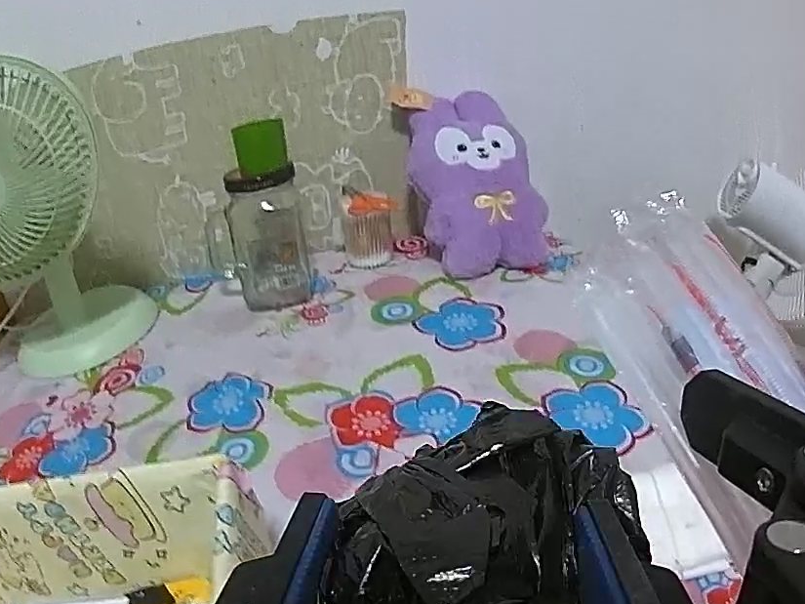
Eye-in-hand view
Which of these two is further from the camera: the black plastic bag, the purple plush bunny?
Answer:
purple plush bunny
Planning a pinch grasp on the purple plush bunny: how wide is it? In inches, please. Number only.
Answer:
4.7
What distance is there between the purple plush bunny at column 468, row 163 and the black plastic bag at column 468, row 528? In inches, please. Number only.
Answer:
22.4
